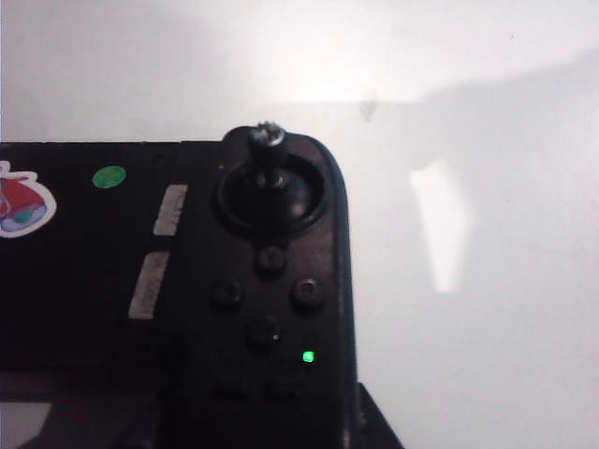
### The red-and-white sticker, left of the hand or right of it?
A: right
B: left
B

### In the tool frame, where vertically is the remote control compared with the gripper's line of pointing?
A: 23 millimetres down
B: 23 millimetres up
B

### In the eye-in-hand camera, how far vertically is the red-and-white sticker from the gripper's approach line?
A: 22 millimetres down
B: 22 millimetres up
B

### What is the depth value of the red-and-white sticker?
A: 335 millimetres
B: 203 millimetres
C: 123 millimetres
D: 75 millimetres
C

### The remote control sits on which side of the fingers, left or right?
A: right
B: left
B

